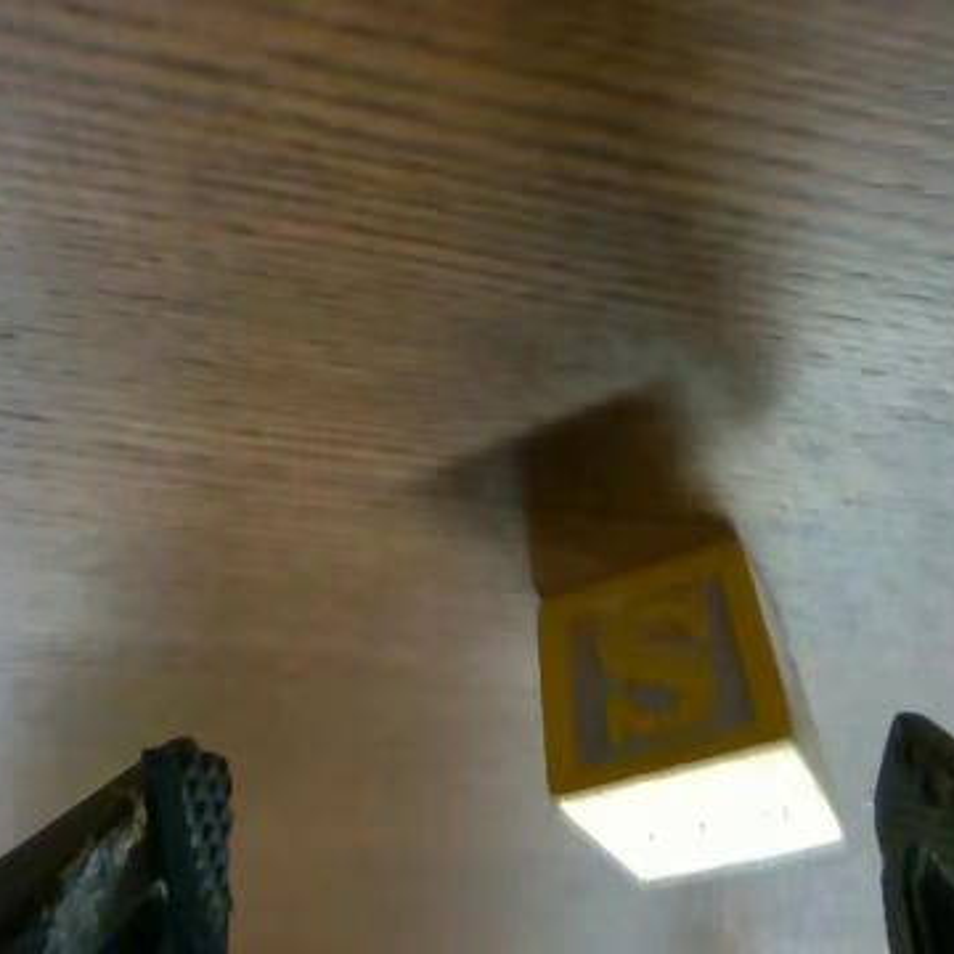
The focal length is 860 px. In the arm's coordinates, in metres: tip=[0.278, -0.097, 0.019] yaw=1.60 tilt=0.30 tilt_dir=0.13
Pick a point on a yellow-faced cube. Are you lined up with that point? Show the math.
Yellow-faced cube: at (677, 769)
Where the gripper would land: (509, 572)
Error right in the picture: about 0.018 m
Error up in the picture: about 0.000 m
Picture right, in the arm's axes = (cos(yaw), sin(yaw)) = (cos(1.60), sin(1.60)) = (-0.029, 1.000)
Picture up, in the arm's axes = (-sin(yaw), cos(yaw)) = (-1.000, -0.029)
Move = error right * picture right + error up * picture up = 0.018 * (-0.029, 1.000) + 0.000 * (-1.000, -0.029) = (-0.001, 0.018) m
Goal = tip + move = (0.278, -0.097) + (-0.001, 0.018) = (0.277, -0.079) m
Length of the move = sqrt((-0.001)^2 + 0.018^2) = 0.018 m
Lined up (within 0.02 m)? 0.018 < 0.02, so yes
